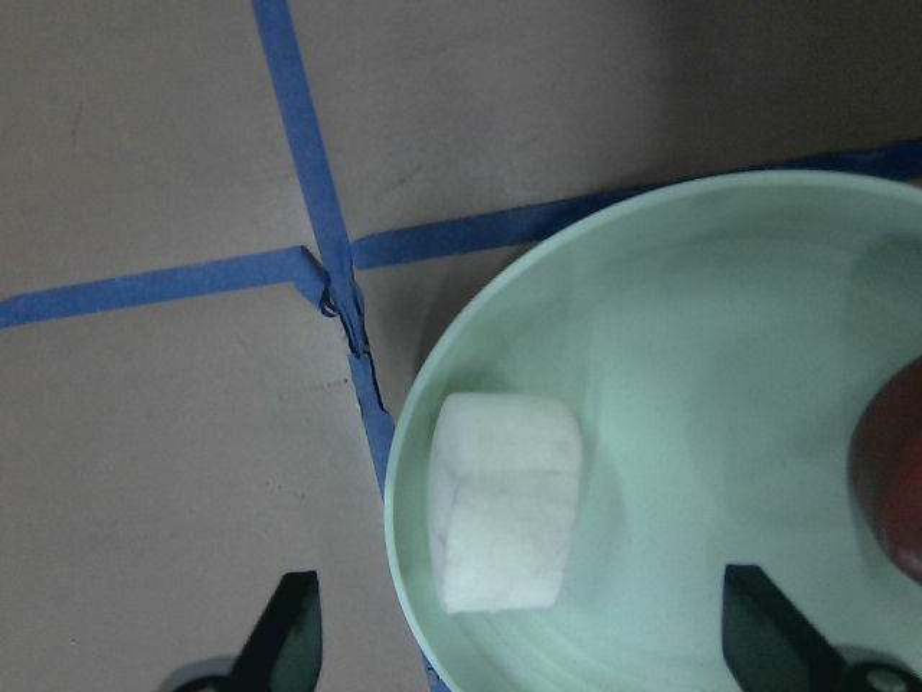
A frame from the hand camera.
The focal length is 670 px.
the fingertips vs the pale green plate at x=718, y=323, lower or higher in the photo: Lower
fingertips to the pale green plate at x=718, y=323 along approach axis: 1.1 in
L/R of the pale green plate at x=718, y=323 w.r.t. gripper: Right
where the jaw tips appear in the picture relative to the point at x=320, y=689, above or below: Above
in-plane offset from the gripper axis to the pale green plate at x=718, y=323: Right by 2.2 in, up by 2.4 in
